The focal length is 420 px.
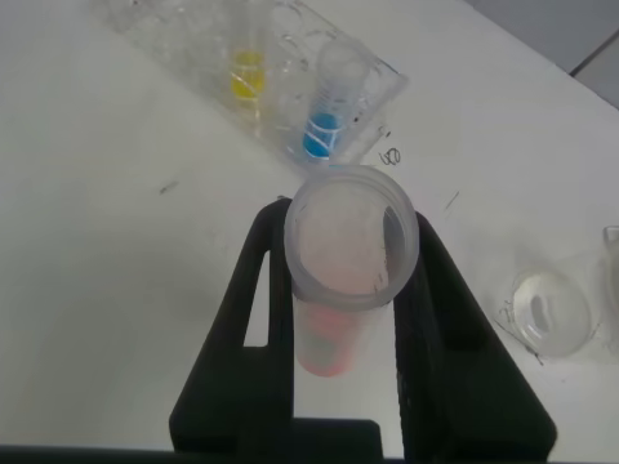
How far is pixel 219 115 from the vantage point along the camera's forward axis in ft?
1.152

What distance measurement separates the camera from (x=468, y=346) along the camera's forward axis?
8.0 centimetres

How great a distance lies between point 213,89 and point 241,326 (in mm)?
313

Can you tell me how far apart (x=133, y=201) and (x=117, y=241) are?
0.109 ft

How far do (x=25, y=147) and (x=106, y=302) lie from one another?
14.4 cm

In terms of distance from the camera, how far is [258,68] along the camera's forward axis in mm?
301

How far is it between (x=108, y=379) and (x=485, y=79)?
15.88 inches

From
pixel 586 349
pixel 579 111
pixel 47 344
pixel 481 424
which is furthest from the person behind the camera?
pixel 579 111

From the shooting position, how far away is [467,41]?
0.402m

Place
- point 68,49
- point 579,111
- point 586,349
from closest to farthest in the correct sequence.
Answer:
point 586,349
point 68,49
point 579,111

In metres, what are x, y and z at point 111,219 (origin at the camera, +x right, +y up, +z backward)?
(-0.151, 0.009, -0.317)

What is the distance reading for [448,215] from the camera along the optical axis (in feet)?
1.140

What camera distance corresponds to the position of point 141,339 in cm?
29.4

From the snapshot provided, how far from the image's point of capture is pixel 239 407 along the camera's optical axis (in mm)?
69

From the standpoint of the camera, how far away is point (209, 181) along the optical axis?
1.094 ft

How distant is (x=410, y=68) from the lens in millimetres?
387

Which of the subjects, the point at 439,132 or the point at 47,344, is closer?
the point at 47,344

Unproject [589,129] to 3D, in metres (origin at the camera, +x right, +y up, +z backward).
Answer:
(0.259, 0.095, -0.387)

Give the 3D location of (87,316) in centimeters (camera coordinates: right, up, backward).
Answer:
(-15.9, -6.0, -29.5)

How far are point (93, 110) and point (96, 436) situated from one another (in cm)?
24.9

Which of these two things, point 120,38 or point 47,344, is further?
point 120,38

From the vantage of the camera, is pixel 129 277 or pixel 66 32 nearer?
pixel 129 277

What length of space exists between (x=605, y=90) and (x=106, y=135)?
448 millimetres
